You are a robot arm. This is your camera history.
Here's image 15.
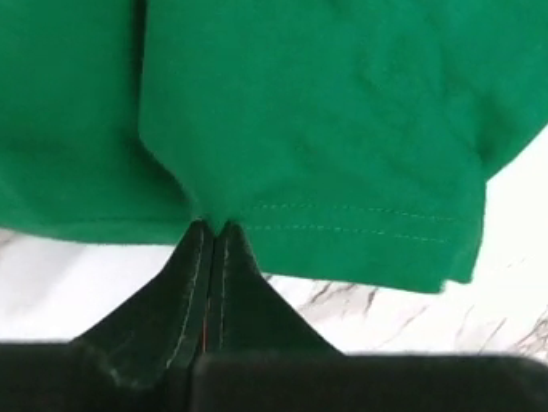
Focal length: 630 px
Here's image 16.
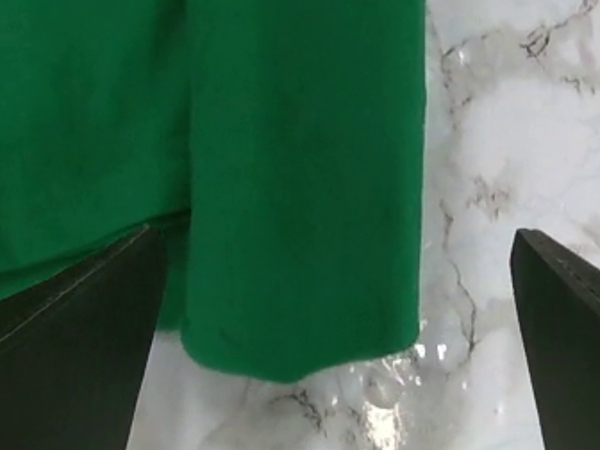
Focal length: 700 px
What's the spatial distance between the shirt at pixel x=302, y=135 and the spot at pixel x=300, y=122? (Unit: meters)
0.003 m
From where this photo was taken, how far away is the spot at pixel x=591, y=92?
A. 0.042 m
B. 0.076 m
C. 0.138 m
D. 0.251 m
D
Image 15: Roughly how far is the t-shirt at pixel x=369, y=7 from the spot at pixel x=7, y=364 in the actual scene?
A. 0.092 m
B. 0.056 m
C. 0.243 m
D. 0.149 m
D
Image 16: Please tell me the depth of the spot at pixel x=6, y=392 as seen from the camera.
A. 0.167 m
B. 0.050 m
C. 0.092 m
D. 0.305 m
C
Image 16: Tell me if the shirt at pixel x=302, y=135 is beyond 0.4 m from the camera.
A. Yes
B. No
B
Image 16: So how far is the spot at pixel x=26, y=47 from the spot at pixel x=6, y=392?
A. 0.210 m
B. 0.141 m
B
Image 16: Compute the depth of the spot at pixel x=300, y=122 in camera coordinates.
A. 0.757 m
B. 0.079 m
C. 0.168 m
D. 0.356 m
C
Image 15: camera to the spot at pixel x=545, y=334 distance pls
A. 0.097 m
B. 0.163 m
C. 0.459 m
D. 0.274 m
D
